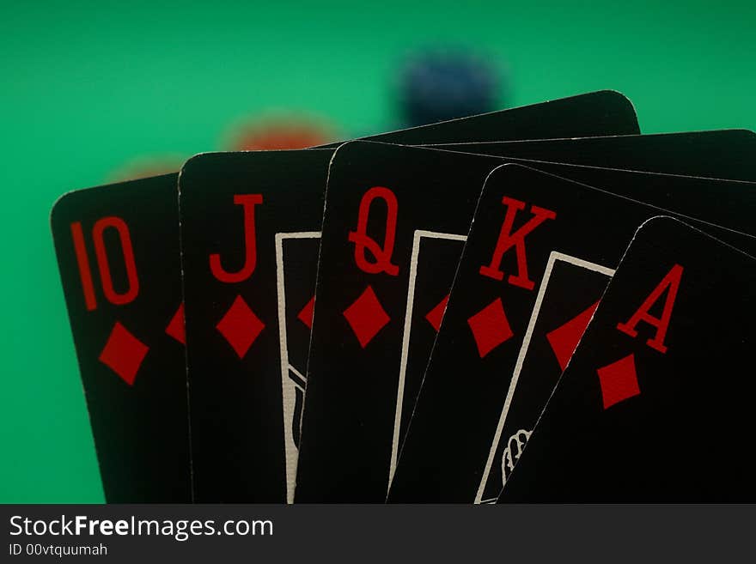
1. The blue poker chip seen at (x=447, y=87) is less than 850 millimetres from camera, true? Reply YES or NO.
YES.
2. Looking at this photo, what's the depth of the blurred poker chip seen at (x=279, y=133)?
Approx. 424 millimetres.
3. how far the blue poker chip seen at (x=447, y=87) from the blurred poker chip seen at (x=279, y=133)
Approx. 64 millimetres.
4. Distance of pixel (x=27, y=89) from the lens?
Approx. 421 millimetres.
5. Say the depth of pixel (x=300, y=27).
Approx. 433 millimetres.
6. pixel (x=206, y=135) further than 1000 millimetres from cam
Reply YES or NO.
NO.
